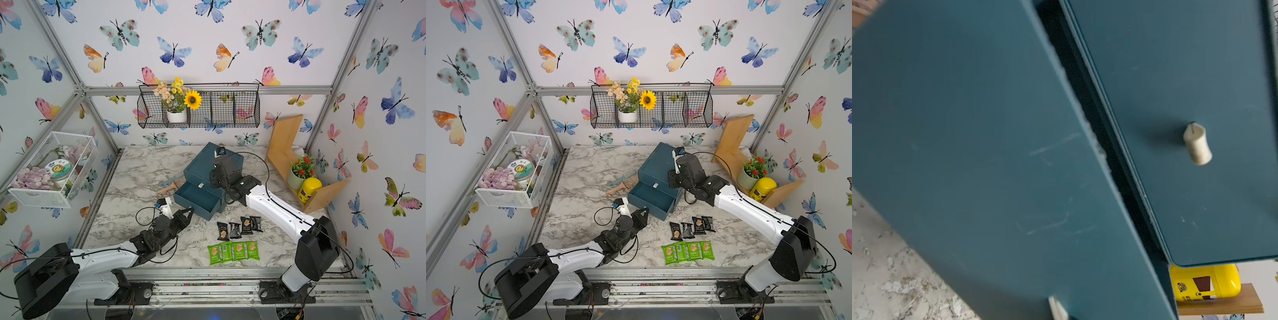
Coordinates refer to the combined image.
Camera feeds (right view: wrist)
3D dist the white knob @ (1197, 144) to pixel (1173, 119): 19 mm
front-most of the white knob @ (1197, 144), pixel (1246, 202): The white knob @ (1197, 144)
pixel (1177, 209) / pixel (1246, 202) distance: 36 mm
